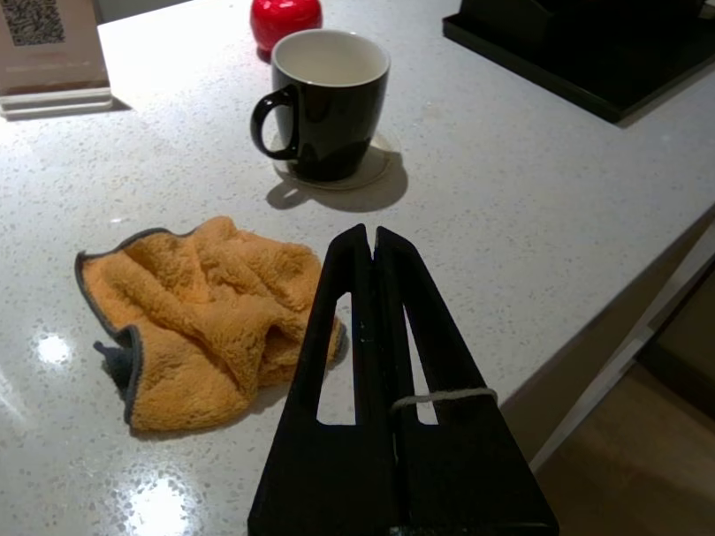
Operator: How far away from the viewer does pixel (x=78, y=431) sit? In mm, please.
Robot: 305 mm
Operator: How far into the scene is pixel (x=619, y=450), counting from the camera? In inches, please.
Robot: 49.4 in
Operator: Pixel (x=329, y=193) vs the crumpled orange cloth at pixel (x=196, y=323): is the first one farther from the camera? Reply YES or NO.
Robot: YES
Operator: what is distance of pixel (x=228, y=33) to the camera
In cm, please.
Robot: 64.5 cm
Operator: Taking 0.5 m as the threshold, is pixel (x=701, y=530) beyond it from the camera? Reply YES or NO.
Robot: YES
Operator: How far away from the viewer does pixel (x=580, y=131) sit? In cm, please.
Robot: 57.8 cm
